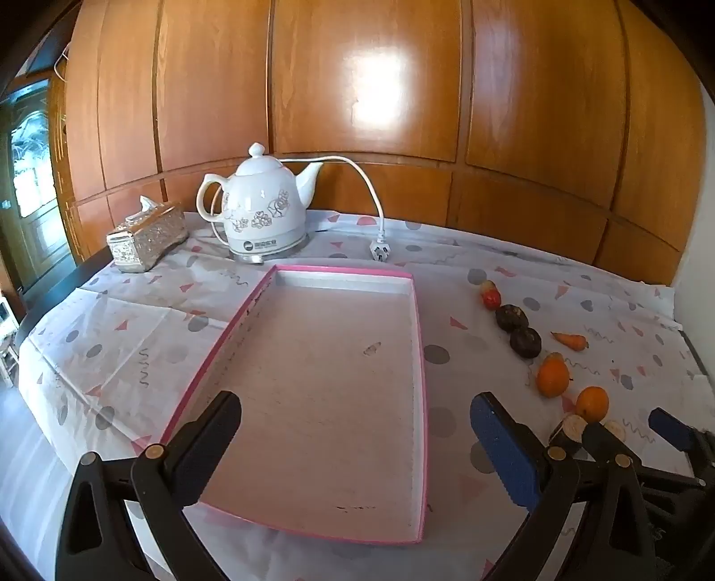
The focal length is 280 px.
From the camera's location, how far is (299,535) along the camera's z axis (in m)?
0.133

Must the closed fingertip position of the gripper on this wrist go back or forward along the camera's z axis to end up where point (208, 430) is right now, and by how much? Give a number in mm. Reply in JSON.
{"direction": "back", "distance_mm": 54}

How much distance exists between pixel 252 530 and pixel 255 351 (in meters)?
0.174

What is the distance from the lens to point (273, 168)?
1.266 ft

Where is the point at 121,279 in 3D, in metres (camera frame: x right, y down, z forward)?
(-0.472, -0.064, 0.405)

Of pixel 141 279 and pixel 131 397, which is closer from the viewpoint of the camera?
pixel 131 397

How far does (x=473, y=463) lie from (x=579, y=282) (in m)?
0.470

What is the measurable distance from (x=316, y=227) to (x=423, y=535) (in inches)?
20.38

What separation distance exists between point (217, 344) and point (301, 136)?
1.458 ft

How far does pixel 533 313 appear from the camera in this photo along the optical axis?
1.116ft

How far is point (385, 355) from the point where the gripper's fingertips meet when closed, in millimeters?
140

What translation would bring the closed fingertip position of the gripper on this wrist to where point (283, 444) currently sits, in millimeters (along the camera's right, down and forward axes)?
(-54, 67, 57)

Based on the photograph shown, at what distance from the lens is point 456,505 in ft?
0.488

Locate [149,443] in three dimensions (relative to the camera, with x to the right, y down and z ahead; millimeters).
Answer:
(-180, 115, 169)

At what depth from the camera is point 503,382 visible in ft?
0.790

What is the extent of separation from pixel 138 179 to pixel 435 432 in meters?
0.953

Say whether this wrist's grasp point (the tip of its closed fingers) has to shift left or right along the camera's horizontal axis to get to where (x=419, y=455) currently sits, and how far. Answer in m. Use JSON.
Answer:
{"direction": "right", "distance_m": 0.045}

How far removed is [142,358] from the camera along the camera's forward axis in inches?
9.86

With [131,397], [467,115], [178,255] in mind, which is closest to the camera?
[131,397]

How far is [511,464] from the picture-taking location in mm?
67

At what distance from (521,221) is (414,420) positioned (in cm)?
47.5

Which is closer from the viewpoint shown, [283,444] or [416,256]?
[283,444]

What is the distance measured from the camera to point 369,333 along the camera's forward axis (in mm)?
293

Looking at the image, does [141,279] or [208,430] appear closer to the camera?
[208,430]

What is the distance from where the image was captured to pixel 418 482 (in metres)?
0.157

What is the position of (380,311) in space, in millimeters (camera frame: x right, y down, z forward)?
(30, 0, 322)

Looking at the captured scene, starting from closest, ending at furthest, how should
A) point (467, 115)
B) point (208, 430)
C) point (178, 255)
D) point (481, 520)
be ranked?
1. point (208, 430)
2. point (481, 520)
3. point (467, 115)
4. point (178, 255)
